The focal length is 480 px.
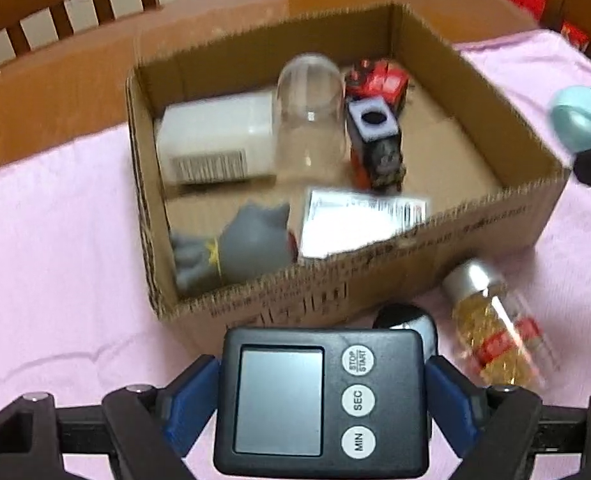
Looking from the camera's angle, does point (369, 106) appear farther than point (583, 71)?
No

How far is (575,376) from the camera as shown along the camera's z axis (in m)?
0.259

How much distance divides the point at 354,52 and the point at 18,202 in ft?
1.126

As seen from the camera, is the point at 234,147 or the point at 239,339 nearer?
the point at 239,339

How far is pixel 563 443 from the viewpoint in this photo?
85 mm

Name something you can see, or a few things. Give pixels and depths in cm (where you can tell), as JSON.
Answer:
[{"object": "red pack", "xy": [379, 79], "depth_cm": 36.8}, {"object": "clear jar", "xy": [307, 114]}, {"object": "cardboard box", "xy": [362, 262], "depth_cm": 24.2}, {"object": "pink cloth", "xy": [43, 271], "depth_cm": 33.4}, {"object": "toy train", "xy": [374, 146], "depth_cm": 30.1}, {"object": "white bottle", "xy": [217, 137], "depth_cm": 31.8}]

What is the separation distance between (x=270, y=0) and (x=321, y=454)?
0.569 meters

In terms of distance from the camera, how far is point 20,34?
2.303ft

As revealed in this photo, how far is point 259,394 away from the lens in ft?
0.447

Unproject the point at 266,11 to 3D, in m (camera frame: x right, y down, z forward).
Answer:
(-0.038, -0.281, 0.539)

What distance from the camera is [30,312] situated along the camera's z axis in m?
0.314

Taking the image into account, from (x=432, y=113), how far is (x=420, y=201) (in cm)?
11.4

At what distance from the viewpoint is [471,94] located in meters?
0.336

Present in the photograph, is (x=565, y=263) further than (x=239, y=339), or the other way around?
(x=565, y=263)

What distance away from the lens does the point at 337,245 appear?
300 mm

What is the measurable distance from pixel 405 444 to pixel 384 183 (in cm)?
21.5

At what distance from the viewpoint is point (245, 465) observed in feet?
0.414

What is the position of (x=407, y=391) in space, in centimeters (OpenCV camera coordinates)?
(3.3, 4.5, 13.4)
